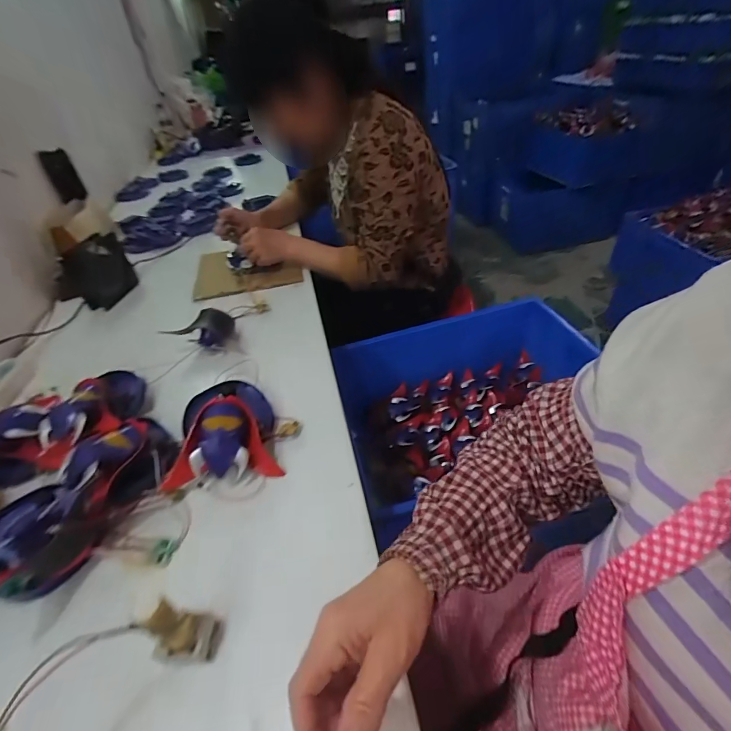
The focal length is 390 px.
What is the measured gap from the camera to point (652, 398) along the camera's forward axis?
224mm

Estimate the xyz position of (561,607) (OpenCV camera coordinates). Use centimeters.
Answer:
(19.8, 24.5, 39.8)

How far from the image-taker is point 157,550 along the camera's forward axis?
0.406 m

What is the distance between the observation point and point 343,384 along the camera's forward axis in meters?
0.913

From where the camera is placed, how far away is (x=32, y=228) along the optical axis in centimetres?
79.0

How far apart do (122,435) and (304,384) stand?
0.234 m

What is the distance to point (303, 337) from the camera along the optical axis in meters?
0.696

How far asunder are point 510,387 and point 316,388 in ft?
1.722

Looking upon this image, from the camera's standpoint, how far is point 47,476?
490 mm

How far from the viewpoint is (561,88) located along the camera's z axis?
2.141 meters

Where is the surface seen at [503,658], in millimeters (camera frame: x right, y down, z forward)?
(154, 327, 440)

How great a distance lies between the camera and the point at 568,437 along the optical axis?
1.068ft

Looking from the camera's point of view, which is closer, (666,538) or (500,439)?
(666,538)

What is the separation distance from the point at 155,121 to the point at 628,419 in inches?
95.81

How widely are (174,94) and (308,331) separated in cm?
208.6

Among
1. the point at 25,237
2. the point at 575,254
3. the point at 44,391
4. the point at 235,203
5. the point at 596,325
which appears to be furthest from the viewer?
the point at 575,254

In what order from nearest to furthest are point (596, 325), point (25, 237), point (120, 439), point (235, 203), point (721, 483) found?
point (721, 483) < point (120, 439) < point (25, 237) < point (235, 203) < point (596, 325)

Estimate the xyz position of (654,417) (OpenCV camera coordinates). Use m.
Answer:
(0.164, 0.029, 0.223)

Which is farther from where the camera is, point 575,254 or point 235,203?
point 575,254

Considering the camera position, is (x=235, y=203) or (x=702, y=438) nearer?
(x=702, y=438)

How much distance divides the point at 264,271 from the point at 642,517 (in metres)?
0.758

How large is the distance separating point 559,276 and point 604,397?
193.3 centimetres

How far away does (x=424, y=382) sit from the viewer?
981 millimetres
